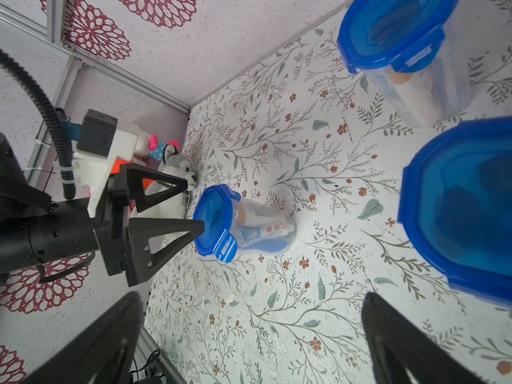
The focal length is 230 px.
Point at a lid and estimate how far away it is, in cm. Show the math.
Position in the image: (489, 204)
Opposite edges: (487, 119), (487, 296)
Size in the image = 296 - 119 = 177 px
Real size ≈ 8.5 cm
Distance = focal length * real size / size in the image = 230 * 8.5 / 177 = 11.0 cm
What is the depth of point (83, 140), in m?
0.20
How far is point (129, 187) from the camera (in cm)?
28.5
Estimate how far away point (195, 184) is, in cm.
66.6
